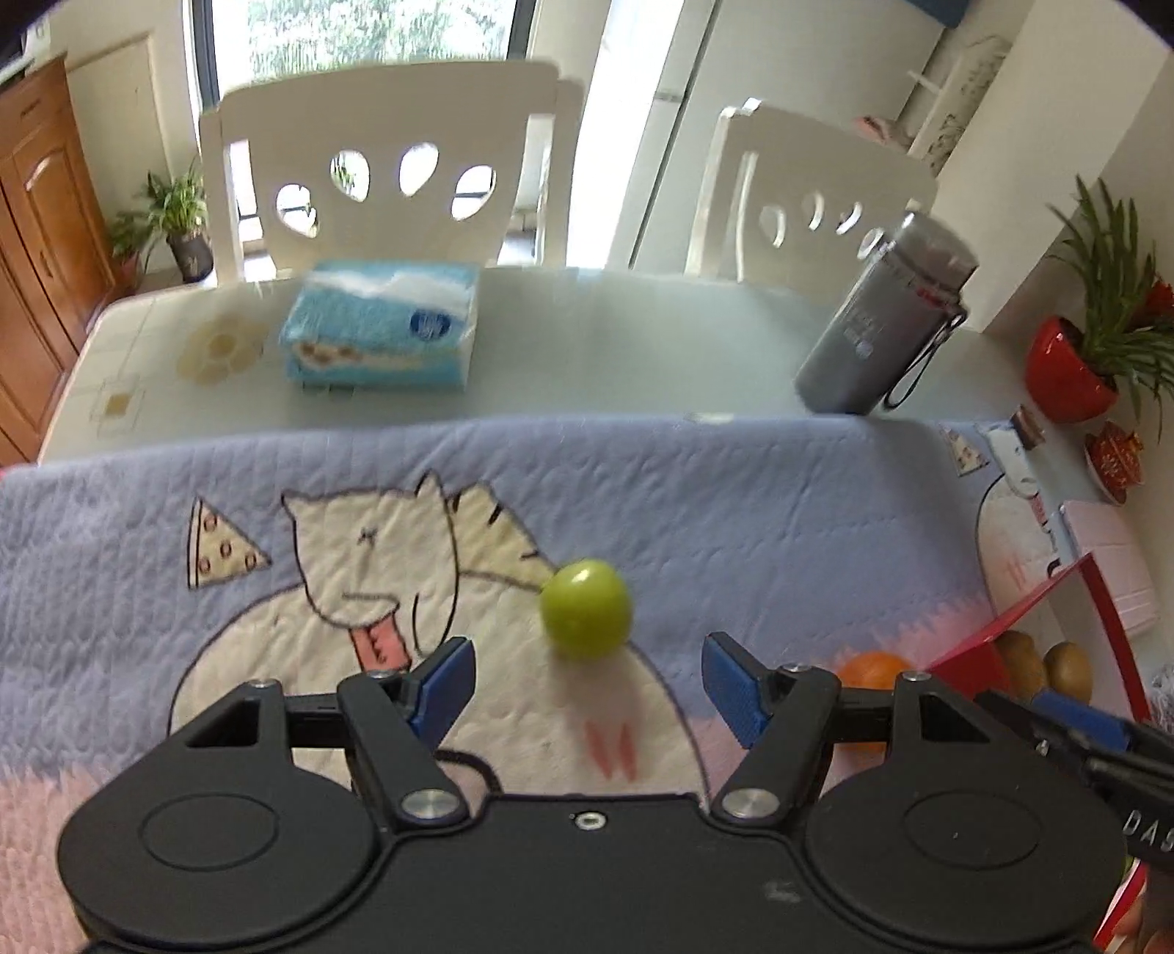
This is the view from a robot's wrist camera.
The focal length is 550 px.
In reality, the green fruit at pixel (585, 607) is 44 mm wide.
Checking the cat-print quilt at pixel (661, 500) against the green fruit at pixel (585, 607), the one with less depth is the green fruit.
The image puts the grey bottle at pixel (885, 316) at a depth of 344 mm.
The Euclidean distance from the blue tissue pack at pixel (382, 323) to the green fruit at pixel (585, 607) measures 229 mm.
